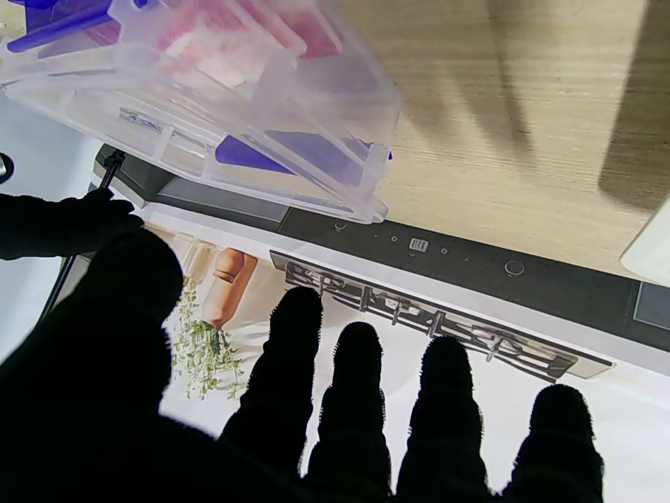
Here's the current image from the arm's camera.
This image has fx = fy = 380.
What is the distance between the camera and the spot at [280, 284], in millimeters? Estimated at 688 millimeters.
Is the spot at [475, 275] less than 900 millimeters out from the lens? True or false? True
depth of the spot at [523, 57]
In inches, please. About 6.3 inches.
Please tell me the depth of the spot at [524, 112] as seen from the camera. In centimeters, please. Roughly 19.6 centimeters from the viewpoint.
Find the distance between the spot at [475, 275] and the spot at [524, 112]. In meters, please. About 0.357 meters, straight-line.
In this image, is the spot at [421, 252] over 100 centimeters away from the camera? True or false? False
